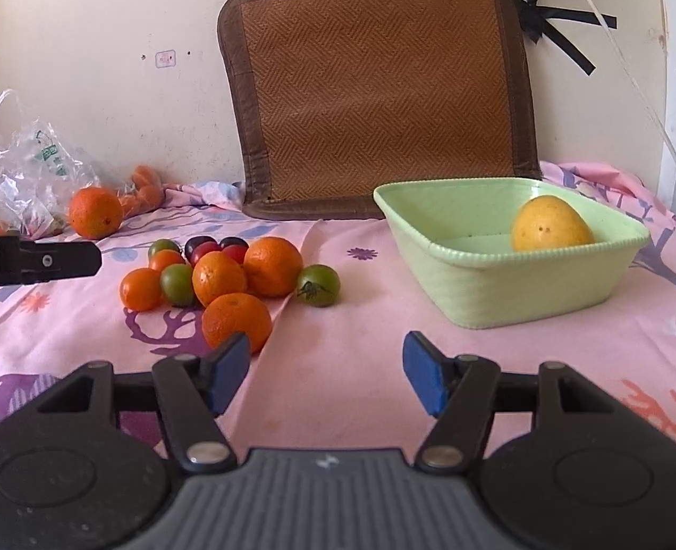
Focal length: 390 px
Q1. At what distance from the camera does pixel (225,485) appear?
A1. 0.048 m

Q2. depth from camera for pixel (157,79)
A2. 0.480 m

Q3. For this image, is pixel (640,333) less than 0.1 m away from the camera?
A3. no

Q4. What distance separates pixel (202,294) from the camera?
A4. 0.236 m

Q5. What's the depth of pixel (301,11) in this frame?
A5. 0.413 m

Q6. What is the direct line distance between pixel (208,107) and pixel (202,294)?
A6. 0.369 m

Q7. Tell me the distance between the camera and pixel (647,151).
A7. 0.447 m

Q8. How long would a straight line from pixel (640,333) to pixel (157,79) be?
A8. 0.623 m

